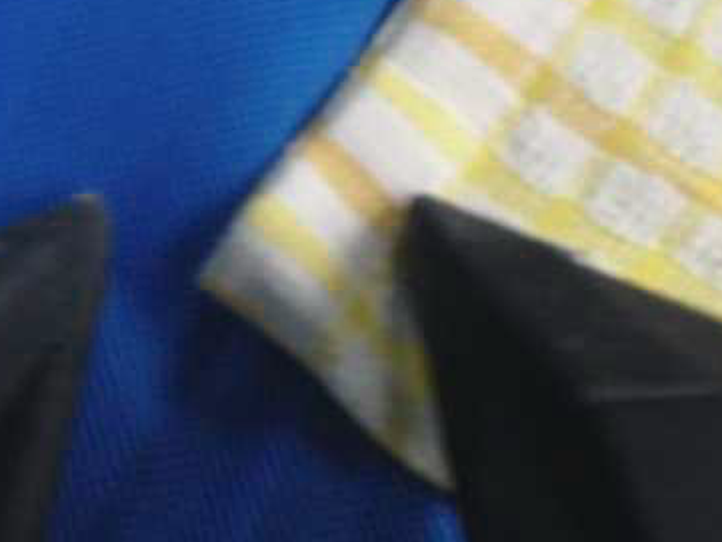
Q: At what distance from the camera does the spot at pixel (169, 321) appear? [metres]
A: 0.158 m
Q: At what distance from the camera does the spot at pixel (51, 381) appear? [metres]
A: 0.139 m
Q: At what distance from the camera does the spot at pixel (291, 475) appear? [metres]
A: 0.153 m
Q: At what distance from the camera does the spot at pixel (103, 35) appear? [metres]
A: 0.165 m
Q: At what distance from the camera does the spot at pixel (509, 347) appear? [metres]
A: 0.117 m
